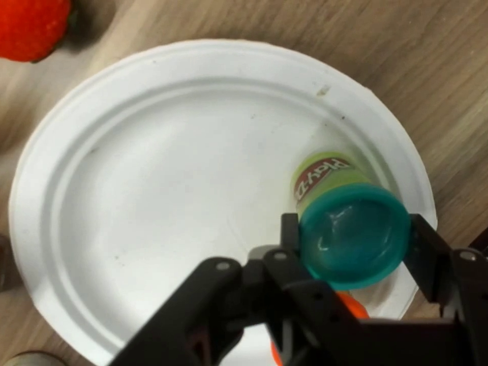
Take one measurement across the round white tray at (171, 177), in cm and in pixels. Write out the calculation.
Physical size ≈ 19.3 cm
Edges: (14, 253), (380, 101)
Apparent size = √((380 - 14)² + (253 - 101)²) = 396 px
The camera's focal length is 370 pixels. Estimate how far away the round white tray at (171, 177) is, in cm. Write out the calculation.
Distance = focal length × physical size / apparent size = 370 × 19.3 / 396 = 18.0 cm
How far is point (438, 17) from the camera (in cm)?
17.7
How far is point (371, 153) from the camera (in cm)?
18.5
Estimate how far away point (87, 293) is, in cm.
20.7
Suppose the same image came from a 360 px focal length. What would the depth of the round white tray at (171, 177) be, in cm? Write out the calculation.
Distance = focal length × physical size / apparent size = 360 × 19.3 / 396 = 17.5 cm
